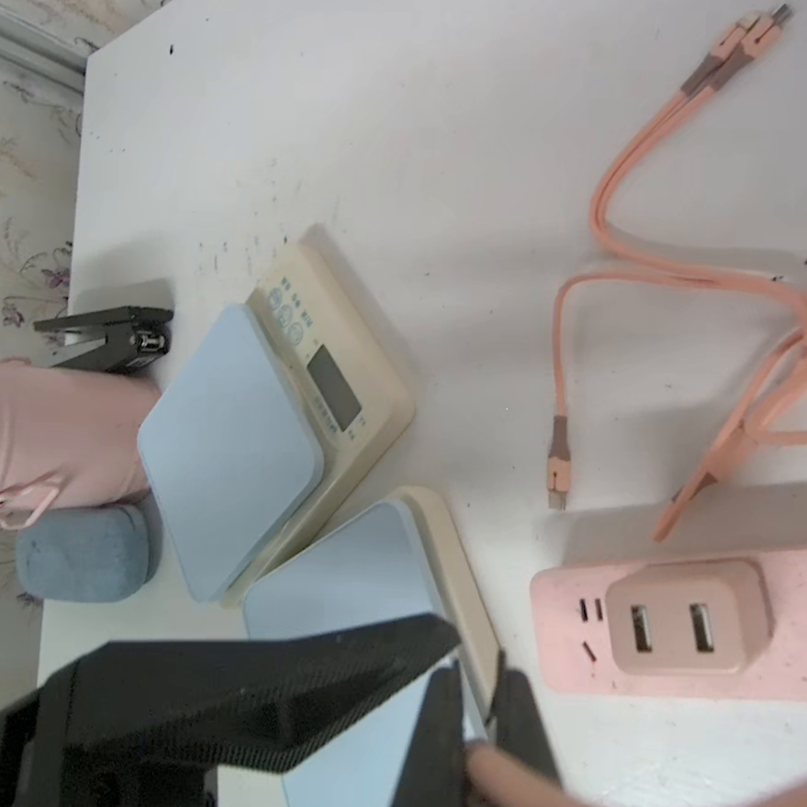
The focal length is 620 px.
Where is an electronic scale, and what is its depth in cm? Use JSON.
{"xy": [284, 408], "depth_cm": 33.9}
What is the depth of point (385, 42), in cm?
37.9
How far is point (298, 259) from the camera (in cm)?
36.9
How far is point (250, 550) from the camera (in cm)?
34.1
